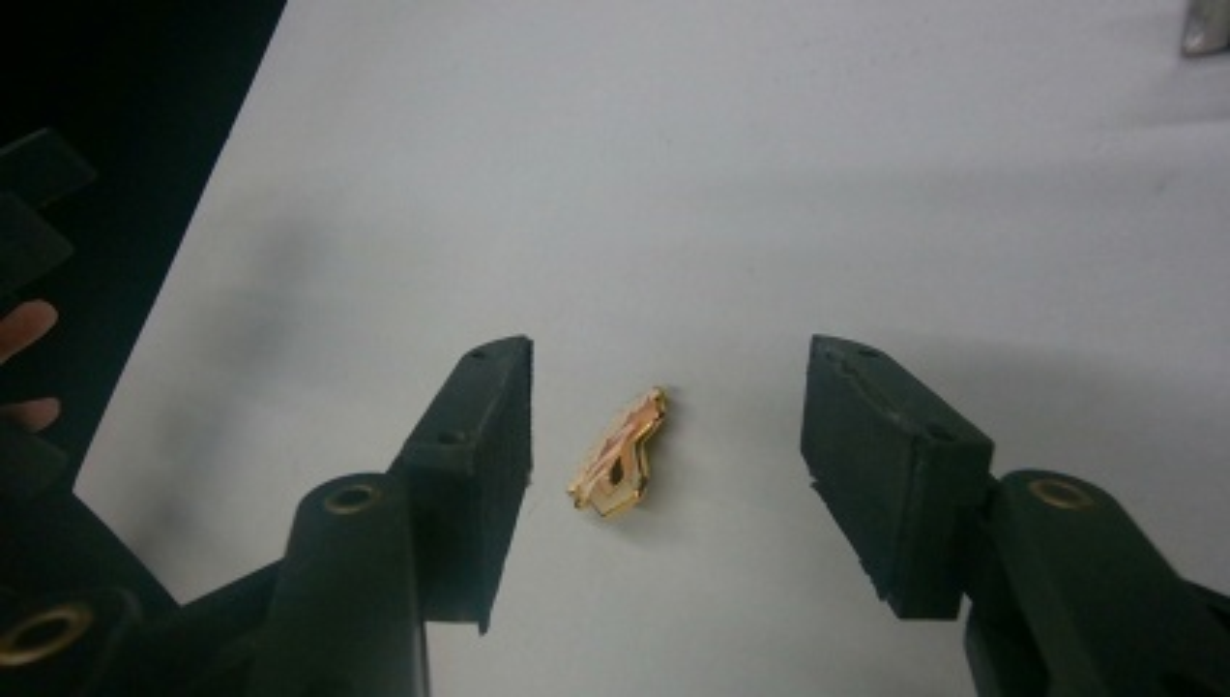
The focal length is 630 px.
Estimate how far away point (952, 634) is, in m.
0.12
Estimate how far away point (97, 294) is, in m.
0.47
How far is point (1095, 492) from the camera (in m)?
0.07
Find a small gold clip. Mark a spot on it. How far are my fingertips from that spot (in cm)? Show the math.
Where the fingertips would meet: at (664, 384), depth: about 11.2 cm
Small gold clip: at (622, 448), depth: about 16.0 cm
Ahead = object depth - fingertip depth = 16.0 - 11.2 = 4.8 cm
Right of the fingertips: about -0.7 cm
Down from the fingertips: about 1.9 cm
Distance = sqrt(ahead^2 + right^2 + down^2) = sqrt(4.8^2 + (-0.7)^2 + 1.9^2) = 5.2 cm
